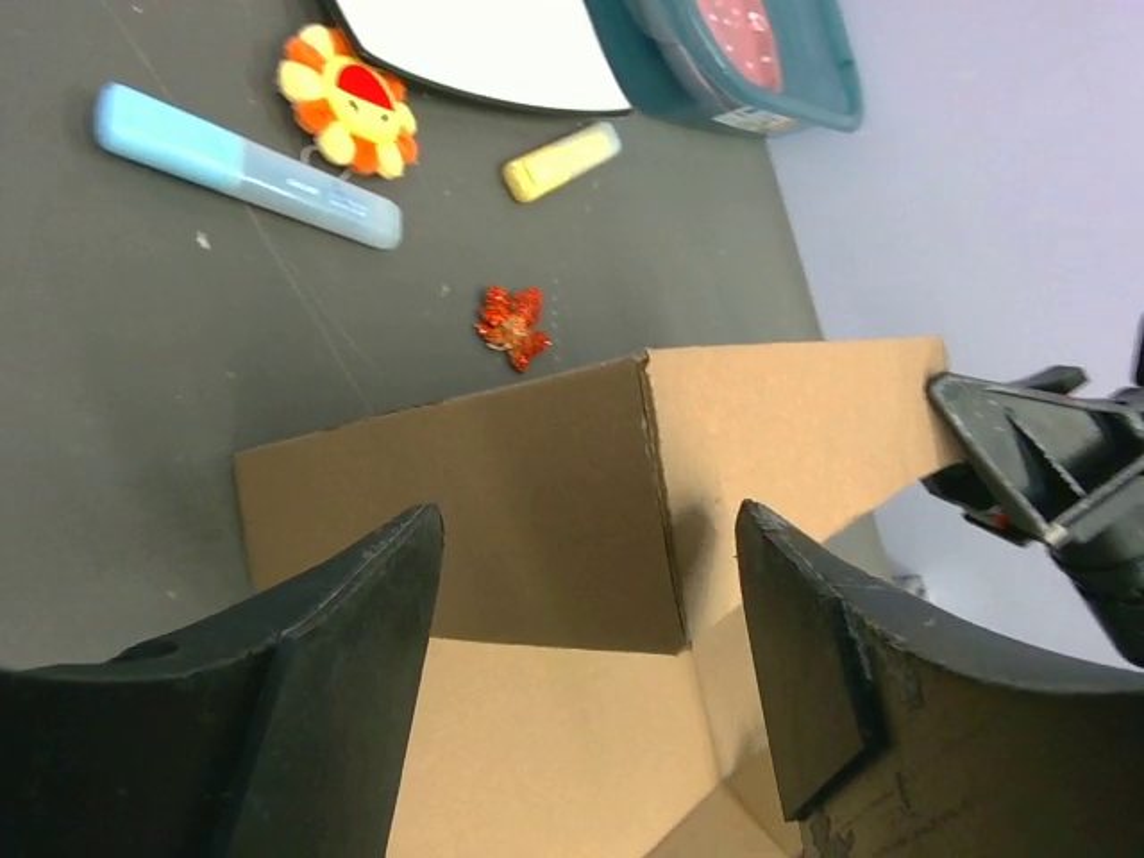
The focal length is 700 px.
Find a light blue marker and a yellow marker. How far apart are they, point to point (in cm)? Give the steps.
Light blue marker: pixel (140, 126), depth ≈ 23.5 cm
Yellow marker: pixel (533, 174), depth ≈ 38.9 cm
Gap across the image ≈ 12.9 cm
Depth gap = 38.9 − 23.5 = 15.4 cm
Straight-line distance = √(gap across the image² + depth gap²) = √(12.9² + 15.4²) = 20.1 cm
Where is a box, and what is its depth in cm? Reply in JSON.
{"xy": [590, 719], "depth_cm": 35.9}
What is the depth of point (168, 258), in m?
0.250
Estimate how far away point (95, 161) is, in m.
0.238
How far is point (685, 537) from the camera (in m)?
0.146
